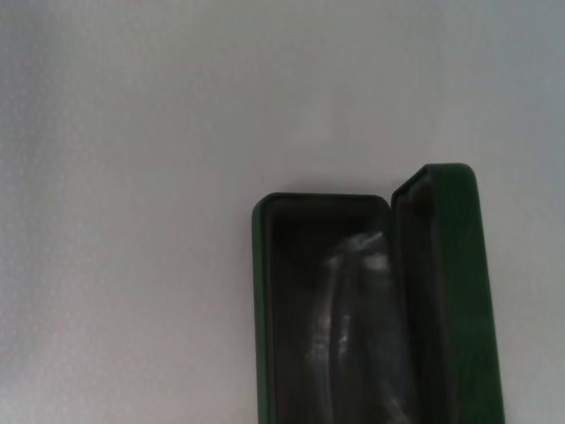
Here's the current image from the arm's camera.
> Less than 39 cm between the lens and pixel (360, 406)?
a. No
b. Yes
b.
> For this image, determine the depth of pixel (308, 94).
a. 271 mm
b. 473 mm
a.
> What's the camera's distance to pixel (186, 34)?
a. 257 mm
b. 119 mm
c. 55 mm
a.
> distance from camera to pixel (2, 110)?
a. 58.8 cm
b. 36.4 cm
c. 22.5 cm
c.
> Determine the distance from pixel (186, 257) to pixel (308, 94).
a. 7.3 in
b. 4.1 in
b.
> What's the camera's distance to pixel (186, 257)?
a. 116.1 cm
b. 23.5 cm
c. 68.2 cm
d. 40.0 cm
b.
